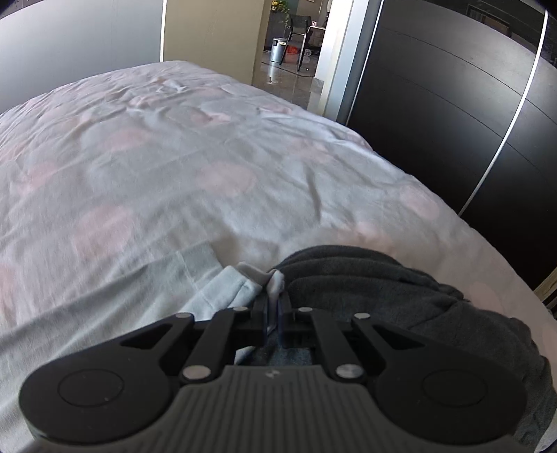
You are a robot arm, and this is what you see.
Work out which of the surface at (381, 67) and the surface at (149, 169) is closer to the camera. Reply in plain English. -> The surface at (149, 169), I think.
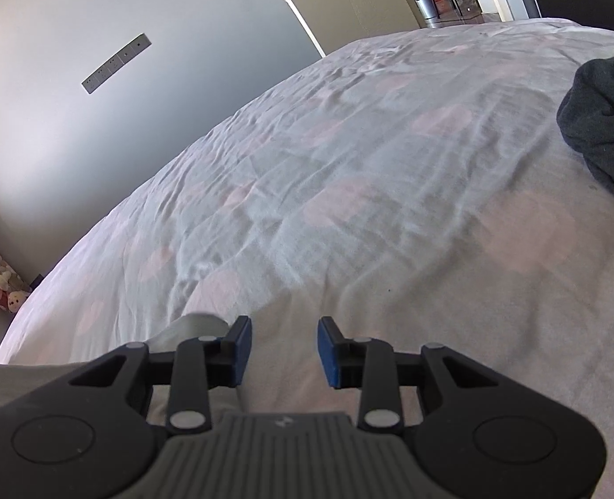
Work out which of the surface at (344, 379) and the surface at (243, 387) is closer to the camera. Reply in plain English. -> The surface at (344, 379), I think.
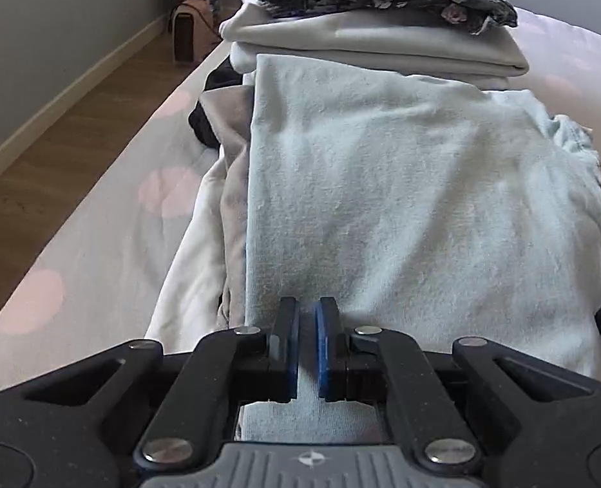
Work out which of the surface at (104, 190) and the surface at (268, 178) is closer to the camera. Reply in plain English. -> The surface at (268, 178), I think.
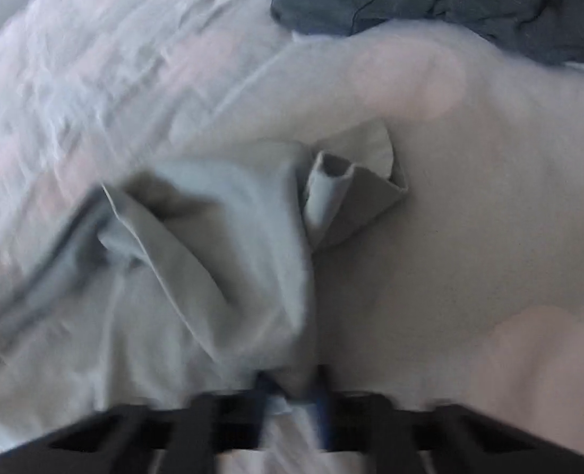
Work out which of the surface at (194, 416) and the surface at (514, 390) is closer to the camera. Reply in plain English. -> The surface at (194, 416), I think.
